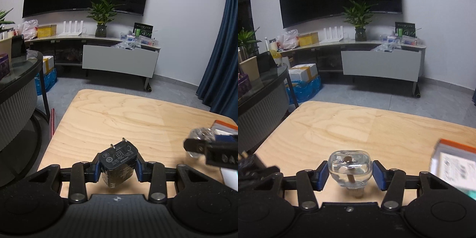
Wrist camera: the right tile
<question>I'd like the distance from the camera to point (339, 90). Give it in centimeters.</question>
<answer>141.0 centimeters.</answer>
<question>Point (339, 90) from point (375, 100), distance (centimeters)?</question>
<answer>41.1 centimeters.</answer>
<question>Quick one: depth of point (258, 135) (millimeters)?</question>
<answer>476 millimeters.</answer>
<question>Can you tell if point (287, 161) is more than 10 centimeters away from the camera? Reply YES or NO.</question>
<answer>YES.</answer>
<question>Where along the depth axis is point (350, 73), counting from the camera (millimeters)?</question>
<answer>1189 millimeters.</answer>
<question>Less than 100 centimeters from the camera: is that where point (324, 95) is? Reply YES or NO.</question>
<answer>NO.</answer>
